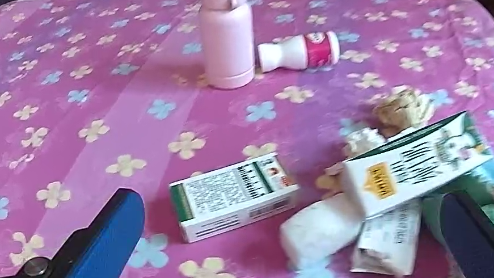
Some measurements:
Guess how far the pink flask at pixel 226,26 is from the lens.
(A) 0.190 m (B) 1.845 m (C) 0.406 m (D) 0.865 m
C
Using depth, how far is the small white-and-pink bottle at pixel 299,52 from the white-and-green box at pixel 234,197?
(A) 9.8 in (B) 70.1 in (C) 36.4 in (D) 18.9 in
A
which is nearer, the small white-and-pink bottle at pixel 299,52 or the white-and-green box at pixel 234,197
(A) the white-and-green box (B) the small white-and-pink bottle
A
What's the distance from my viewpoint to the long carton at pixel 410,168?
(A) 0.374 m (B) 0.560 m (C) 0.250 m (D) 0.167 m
C
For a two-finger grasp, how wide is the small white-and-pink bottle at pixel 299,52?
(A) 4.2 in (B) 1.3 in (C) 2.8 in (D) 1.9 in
D
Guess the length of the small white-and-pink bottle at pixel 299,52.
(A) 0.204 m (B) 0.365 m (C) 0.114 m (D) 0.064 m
C
